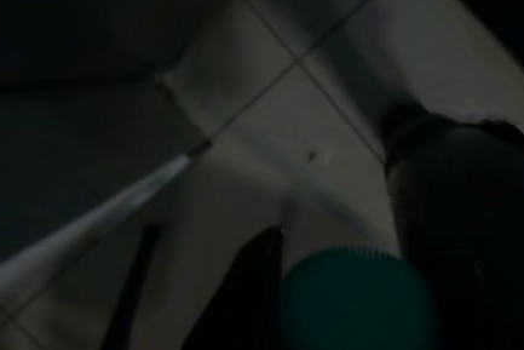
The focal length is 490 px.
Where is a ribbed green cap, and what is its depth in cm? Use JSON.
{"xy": [356, 322], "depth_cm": 8.0}
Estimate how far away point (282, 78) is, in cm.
62.9
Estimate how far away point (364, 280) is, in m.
0.09
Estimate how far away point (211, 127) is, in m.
0.65
